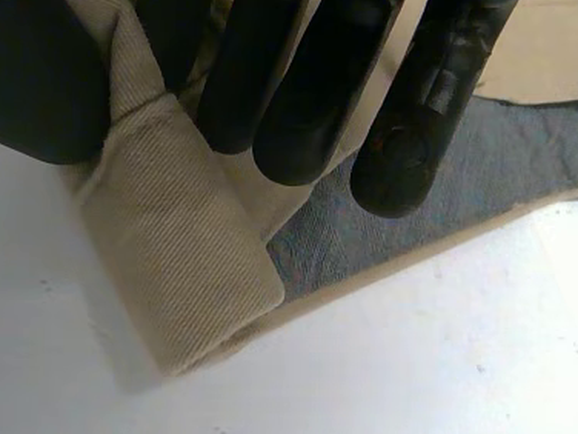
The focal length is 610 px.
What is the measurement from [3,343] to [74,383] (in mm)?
16

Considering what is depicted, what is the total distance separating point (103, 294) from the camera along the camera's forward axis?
0.12 metres

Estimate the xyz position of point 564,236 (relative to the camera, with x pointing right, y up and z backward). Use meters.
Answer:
(0.095, -0.006, -0.225)

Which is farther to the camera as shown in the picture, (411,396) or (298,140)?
(411,396)

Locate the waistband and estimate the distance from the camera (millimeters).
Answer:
(182,253), 110 millimeters

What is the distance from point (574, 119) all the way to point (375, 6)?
160mm

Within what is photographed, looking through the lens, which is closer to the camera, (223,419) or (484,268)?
(223,419)

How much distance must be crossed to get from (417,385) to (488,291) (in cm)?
4.4

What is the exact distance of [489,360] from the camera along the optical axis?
18.2cm

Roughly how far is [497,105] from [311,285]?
119mm

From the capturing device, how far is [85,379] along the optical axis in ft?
0.38

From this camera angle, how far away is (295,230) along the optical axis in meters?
0.15

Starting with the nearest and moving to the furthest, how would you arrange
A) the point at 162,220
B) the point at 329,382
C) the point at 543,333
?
the point at 162,220 → the point at 329,382 → the point at 543,333

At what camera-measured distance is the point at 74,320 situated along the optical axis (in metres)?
0.12

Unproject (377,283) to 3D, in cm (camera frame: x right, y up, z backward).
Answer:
(2.3, -1.8, -16.5)

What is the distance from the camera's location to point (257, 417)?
5.31 inches

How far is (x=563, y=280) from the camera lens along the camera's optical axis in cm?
21.6

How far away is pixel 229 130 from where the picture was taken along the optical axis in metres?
0.13
